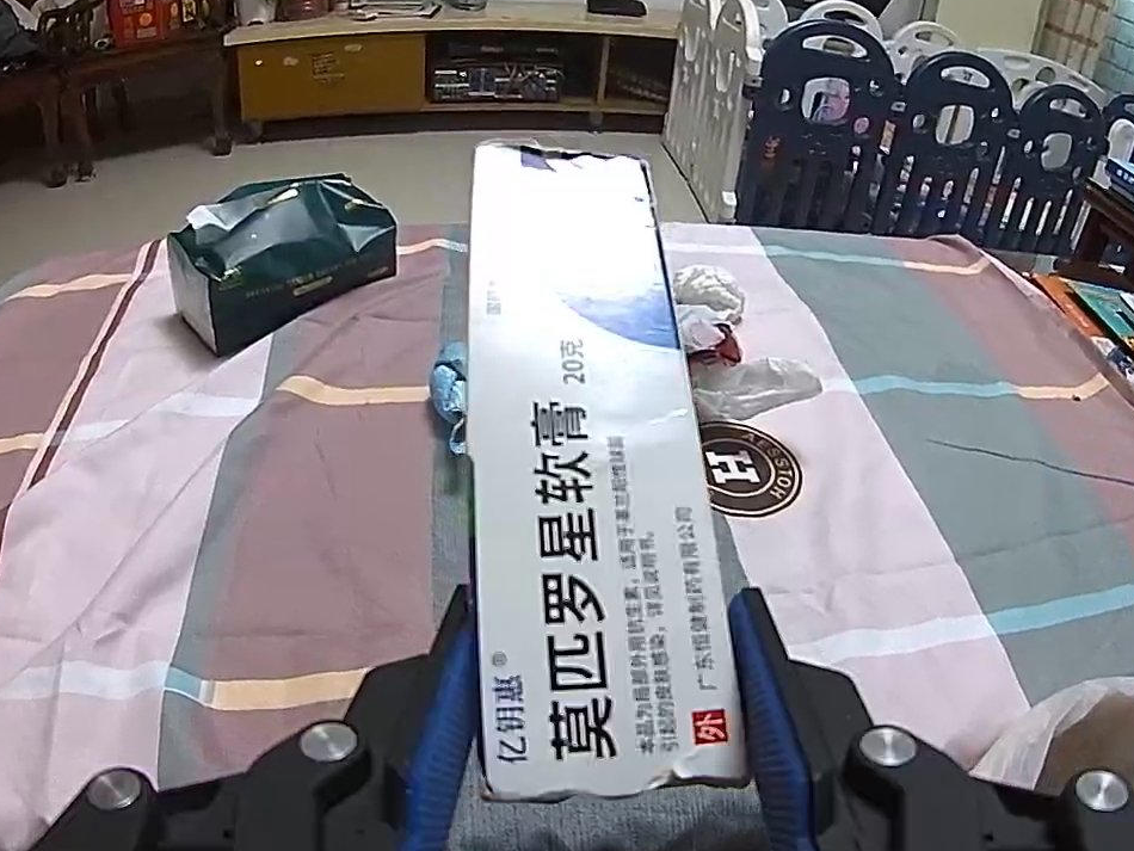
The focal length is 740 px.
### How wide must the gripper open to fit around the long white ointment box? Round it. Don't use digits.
Four centimetres

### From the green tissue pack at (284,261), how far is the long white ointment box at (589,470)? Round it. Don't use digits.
Forty-two centimetres

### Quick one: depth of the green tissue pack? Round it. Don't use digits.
Forty-six centimetres

